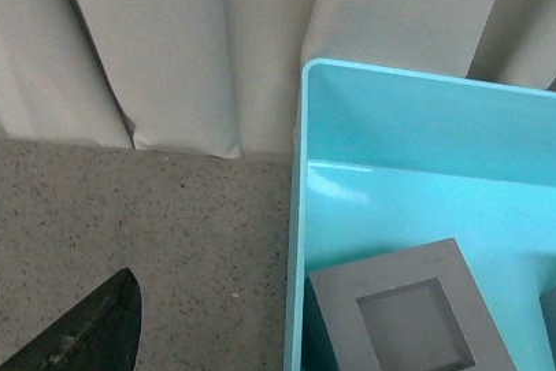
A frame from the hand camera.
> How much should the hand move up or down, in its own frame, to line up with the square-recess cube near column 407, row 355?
down: 14.7 centimeters
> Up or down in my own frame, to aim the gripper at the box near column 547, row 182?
down
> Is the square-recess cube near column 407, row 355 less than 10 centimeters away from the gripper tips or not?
no
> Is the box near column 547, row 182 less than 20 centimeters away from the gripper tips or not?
no
